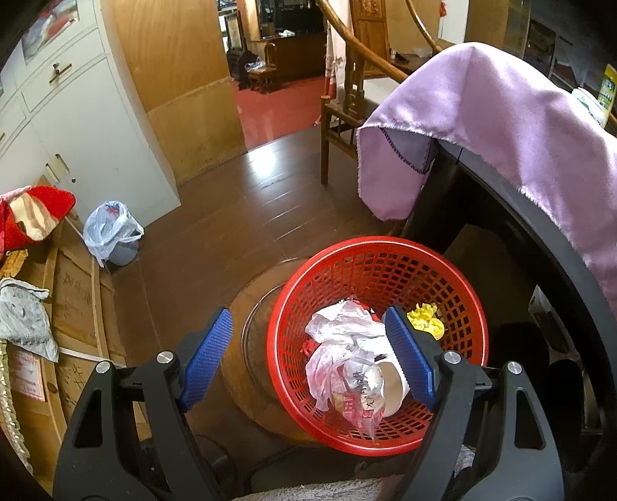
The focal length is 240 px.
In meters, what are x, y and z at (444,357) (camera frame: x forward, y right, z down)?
(0.068, 0.049, 0.040)

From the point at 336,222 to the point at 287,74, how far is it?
2706 millimetres

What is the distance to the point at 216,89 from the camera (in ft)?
3.47

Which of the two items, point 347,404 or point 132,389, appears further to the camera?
point 347,404

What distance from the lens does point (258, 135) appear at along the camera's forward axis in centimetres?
169.5

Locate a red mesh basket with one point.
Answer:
(455,278)

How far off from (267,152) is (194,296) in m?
0.97

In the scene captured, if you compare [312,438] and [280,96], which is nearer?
[312,438]

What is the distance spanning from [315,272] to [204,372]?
16.1 cm

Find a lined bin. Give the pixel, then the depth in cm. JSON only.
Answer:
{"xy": [112, 231], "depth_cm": 72.5}

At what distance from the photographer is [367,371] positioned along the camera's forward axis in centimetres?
19.2

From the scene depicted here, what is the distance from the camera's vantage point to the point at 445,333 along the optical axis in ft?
0.76

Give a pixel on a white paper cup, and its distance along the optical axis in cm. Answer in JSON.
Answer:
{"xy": [391, 389], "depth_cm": 20.0}

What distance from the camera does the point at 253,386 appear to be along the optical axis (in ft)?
1.05

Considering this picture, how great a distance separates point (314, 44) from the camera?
234.1 cm

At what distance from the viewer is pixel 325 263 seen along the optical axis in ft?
0.75

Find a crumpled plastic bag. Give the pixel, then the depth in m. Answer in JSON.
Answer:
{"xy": [339, 339], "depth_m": 0.212}

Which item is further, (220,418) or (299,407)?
(220,418)

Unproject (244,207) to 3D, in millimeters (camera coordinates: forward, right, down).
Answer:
(1068, -302, -184)

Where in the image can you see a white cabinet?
(77, 127)

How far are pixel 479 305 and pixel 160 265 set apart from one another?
1065 mm

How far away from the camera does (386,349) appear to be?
213 mm
